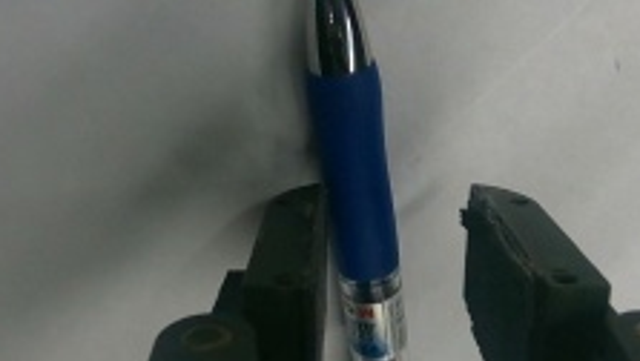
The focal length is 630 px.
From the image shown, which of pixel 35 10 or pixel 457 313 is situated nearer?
pixel 35 10

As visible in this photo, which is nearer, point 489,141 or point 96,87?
point 96,87

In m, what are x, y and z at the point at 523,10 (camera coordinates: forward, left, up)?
(0.108, -0.036, 0.030)

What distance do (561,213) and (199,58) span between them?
83 mm

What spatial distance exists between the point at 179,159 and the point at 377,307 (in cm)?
4.1

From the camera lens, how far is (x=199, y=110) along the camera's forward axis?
0.336 ft

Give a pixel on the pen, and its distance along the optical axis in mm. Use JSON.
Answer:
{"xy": [360, 216], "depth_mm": 93}

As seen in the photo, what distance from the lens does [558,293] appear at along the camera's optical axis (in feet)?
0.228

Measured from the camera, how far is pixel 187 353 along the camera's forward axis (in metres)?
0.065

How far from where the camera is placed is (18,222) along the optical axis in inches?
4.08

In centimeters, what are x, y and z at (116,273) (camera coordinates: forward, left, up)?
(11.2, 3.6, -1.7)

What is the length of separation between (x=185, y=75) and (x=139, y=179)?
0.064ft

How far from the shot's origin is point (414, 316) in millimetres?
136

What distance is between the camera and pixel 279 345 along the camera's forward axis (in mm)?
73

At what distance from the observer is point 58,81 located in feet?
0.312

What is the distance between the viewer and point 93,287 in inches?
4.44

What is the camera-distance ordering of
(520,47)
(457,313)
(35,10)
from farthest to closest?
1. (457,313)
2. (520,47)
3. (35,10)

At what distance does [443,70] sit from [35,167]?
0.069 metres
